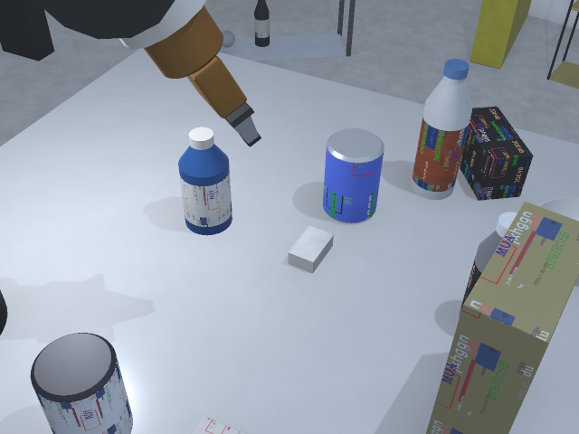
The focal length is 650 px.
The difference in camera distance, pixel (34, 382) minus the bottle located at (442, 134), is -0.29 meters.
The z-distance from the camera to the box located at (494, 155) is 0.88 meters.
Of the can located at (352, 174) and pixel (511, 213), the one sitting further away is the can located at (352, 174).
